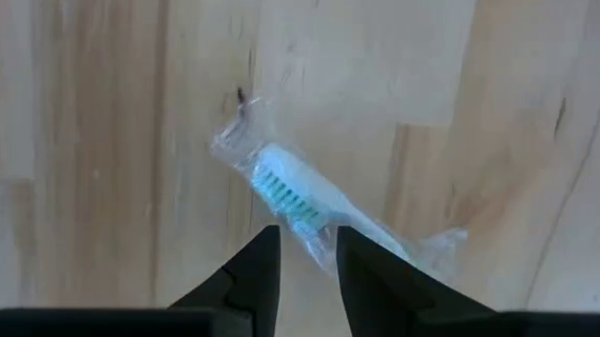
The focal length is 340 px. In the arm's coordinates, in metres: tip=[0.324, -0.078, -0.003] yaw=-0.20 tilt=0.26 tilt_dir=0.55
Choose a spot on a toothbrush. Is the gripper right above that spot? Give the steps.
Toothbrush: at (287, 191)
Where the gripper would land: (304, 234)
Error right in the picture ≈ -0.006 m
Error up in the picture ≈ 0.015 m
Picture right, in the arm's axes = (cos(yaw), sin(yaw)) = (cos(-0.20), sin(-0.20)) = (0.980, -0.199)
Picture up, in the arm's axes = (-sin(yaw), cos(yaw)) = (0.199, 0.980)
Move = error right × picture right + error up × picture up = -0.006 × (0.980, -0.199) + 0.015 × (0.199, 0.980) = (-0.003, 0.016) m
Goal = tip + move = (0.324, -0.078) + (-0.003, 0.016) = (0.321, -0.062) m
Distance to move = √((-0.003)² + 0.016²) = 0.016 m
Lined up (within 0.02 m)? 0.016 < 0.02, so yes
